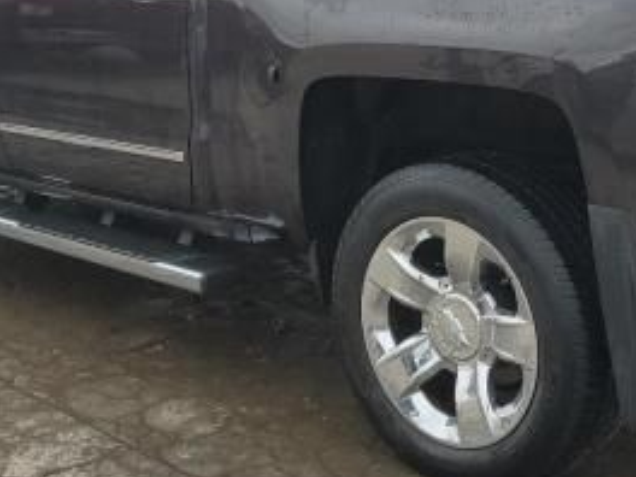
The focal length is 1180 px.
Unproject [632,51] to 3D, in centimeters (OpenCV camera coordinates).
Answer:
(67, -39, 244)

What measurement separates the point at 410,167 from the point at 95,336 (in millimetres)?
1746

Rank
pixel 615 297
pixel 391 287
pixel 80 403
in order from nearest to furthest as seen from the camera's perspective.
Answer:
1. pixel 615 297
2. pixel 391 287
3. pixel 80 403

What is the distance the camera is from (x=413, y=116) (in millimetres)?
3215

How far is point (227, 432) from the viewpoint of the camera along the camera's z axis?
11.6 ft

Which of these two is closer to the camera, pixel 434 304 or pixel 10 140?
pixel 434 304

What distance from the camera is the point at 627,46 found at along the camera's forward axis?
245 centimetres

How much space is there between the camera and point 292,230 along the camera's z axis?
3.44 meters

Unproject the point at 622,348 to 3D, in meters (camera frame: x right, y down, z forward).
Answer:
(0.68, 0.25, 2.60)

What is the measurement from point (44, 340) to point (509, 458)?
203cm

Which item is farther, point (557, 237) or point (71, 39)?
point (71, 39)

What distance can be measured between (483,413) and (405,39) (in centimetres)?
95

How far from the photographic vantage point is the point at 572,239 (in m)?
2.77

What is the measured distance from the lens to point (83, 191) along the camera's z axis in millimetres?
4124

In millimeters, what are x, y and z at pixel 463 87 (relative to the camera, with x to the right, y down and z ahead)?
(370, -383, 2978)

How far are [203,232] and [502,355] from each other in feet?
3.85

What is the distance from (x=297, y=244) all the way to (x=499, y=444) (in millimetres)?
897

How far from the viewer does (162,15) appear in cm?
351

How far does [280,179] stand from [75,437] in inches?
37.3

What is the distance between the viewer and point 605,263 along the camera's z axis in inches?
102

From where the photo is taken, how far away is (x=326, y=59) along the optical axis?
310 cm

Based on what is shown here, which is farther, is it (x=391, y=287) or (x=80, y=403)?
(x=80, y=403)

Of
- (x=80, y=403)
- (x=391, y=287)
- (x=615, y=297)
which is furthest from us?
(x=80, y=403)
